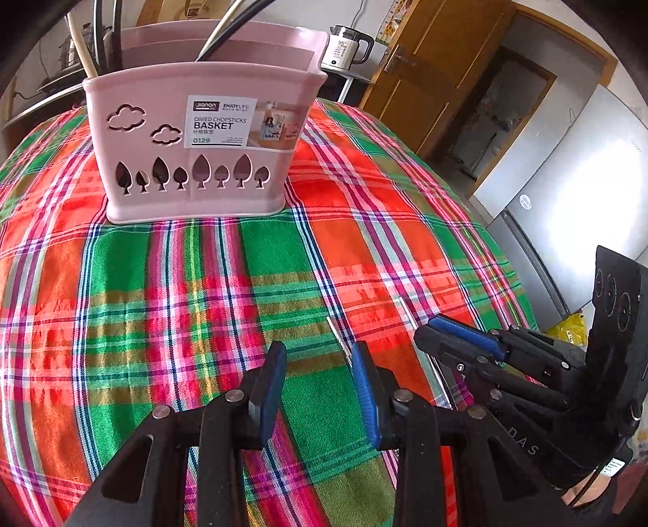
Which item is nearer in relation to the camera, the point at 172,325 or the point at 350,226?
the point at 172,325

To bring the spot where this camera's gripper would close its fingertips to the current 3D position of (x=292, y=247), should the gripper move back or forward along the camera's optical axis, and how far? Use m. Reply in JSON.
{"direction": "forward", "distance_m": 0.039}

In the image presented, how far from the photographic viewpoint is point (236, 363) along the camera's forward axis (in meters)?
0.117

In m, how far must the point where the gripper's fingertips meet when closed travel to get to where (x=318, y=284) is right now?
0.046

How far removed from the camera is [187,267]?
0.134m

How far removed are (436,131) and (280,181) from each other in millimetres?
1808

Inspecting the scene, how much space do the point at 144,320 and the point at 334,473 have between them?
0.419ft

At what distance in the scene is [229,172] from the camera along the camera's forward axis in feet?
0.469

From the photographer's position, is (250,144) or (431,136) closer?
(250,144)

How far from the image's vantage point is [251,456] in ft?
0.308

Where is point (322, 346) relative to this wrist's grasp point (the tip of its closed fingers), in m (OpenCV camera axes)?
(0.001, 0.001, 0.007)

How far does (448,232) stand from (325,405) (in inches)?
9.28

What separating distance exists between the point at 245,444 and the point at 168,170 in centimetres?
15.4

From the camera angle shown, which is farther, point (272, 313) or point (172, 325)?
point (272, 313)

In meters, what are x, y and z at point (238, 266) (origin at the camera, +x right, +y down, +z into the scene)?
(-0.051, -0.011, 0.146)

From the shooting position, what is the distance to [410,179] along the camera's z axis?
0.998 feet

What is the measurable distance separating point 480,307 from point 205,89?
0.901 ft

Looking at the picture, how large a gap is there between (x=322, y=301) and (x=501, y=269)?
0.857 ft

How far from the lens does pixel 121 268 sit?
0.380 ft

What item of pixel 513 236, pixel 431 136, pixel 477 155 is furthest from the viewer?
pixel 477 155

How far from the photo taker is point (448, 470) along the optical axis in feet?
0.373

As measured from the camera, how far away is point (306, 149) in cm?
25.6

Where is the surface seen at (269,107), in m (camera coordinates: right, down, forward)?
(-0.029, -0.098, 0.111)

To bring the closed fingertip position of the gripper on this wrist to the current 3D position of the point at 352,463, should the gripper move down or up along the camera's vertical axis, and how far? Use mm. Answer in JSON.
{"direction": "down", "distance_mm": 60}

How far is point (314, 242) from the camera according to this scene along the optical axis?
17.9 centimetres

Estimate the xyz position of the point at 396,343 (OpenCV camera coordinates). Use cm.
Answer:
(4.9, 3.9, 15.4)

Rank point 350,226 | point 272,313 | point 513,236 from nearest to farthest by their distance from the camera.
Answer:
point 272,313 < point 350,226 < point 513,236
